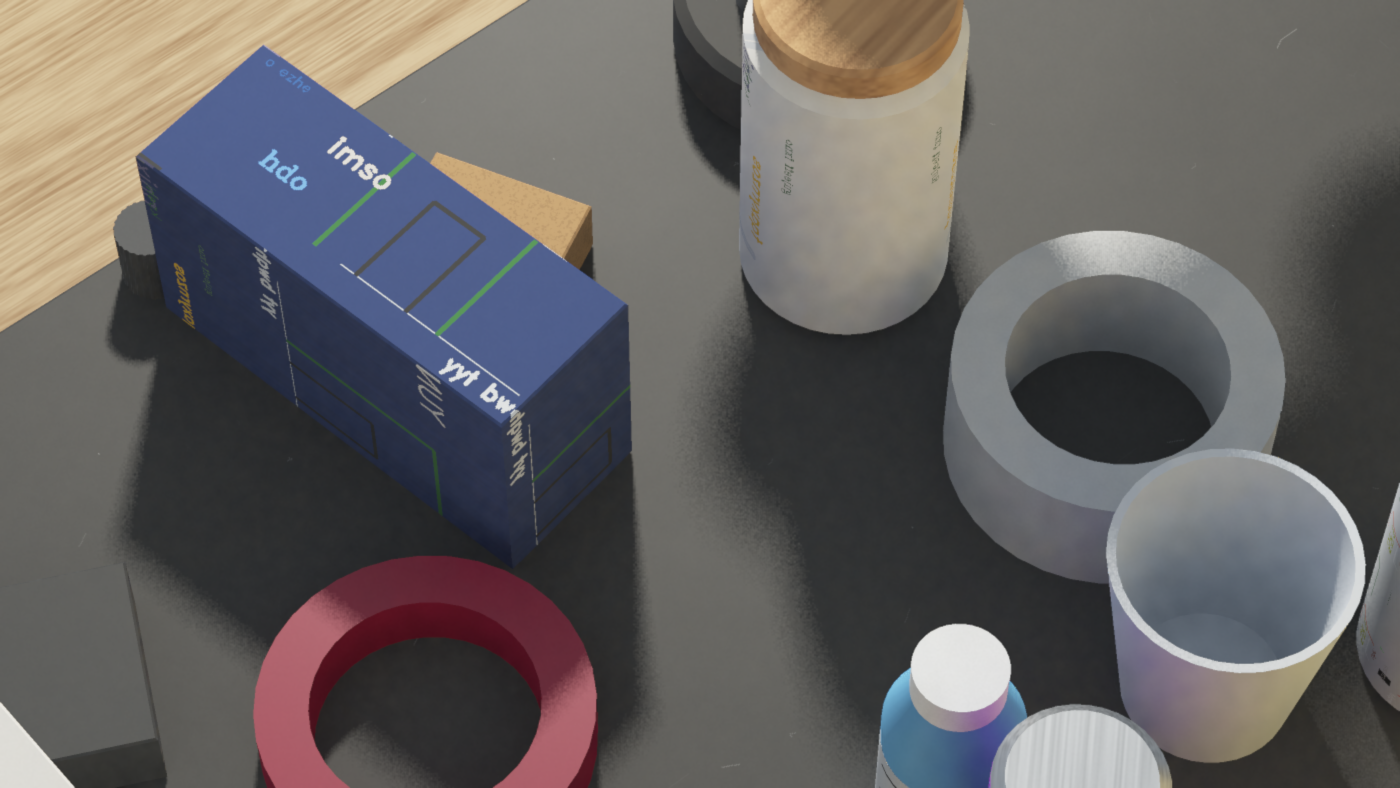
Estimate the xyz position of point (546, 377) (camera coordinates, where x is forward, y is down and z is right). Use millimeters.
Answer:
(1248, -5, -49)

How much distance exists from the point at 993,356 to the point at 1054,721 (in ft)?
0.662

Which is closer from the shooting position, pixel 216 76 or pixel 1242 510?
pixel 1242 510

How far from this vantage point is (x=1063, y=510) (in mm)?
1280

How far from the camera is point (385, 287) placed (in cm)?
126.6

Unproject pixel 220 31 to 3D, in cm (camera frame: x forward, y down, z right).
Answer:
(219.8, -20.5, -27.2)

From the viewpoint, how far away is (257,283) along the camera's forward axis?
1297 millimetres

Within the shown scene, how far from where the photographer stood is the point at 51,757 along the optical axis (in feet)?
4.093

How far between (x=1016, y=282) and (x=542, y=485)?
17.7cm

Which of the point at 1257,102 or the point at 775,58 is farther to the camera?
the point at 1257,102

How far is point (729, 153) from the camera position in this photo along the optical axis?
4.624ft

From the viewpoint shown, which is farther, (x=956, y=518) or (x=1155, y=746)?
(x=956, y=518)

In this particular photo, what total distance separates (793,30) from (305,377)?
214 mm

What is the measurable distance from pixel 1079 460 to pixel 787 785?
144 mm

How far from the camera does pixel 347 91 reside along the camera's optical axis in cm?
217.6

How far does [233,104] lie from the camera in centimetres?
130.6

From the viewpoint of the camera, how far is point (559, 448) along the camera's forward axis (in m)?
1.287
